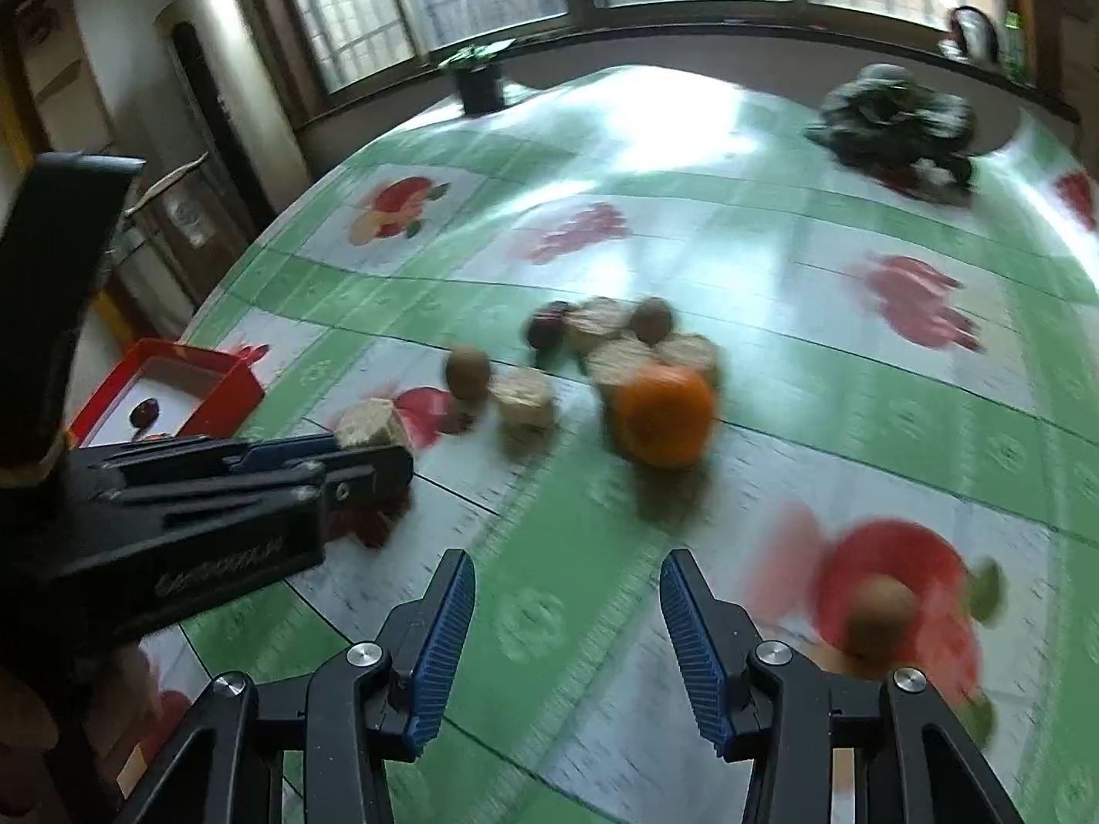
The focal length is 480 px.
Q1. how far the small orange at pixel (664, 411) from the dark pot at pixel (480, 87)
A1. approx. 49.8 cm

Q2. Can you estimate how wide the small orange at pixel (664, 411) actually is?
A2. approx. 3.4 cm

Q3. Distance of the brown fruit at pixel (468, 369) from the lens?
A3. approx. 19.8 cm

